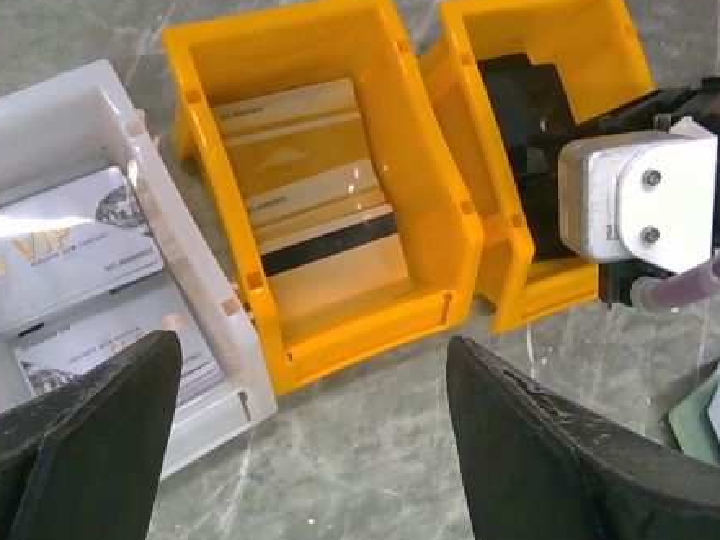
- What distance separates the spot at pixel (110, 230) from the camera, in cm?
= 31.2
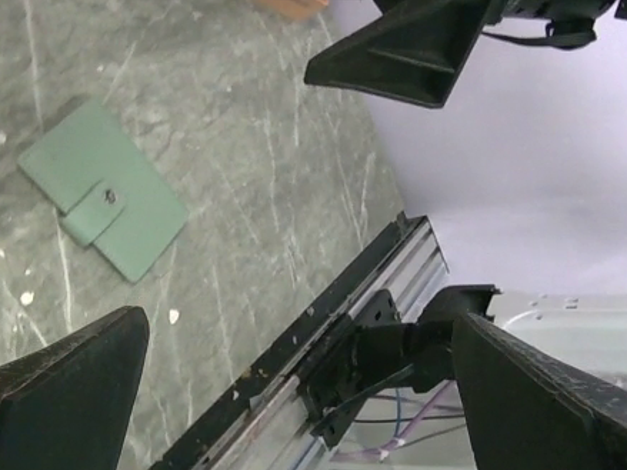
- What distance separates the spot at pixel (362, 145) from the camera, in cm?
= 68.9
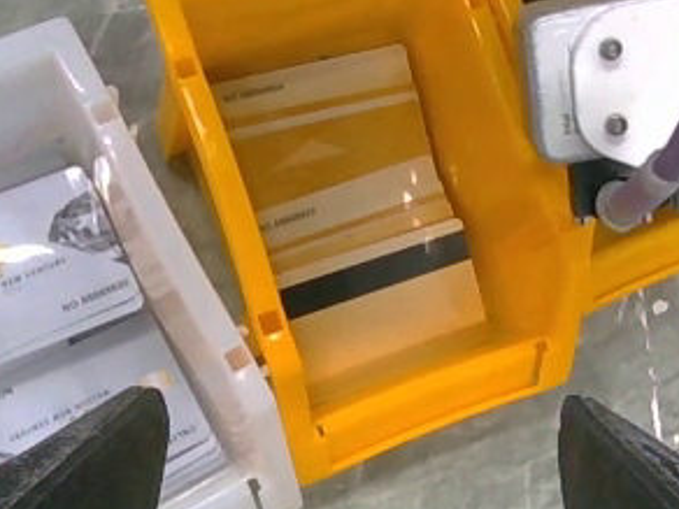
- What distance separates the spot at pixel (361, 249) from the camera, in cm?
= 36.1
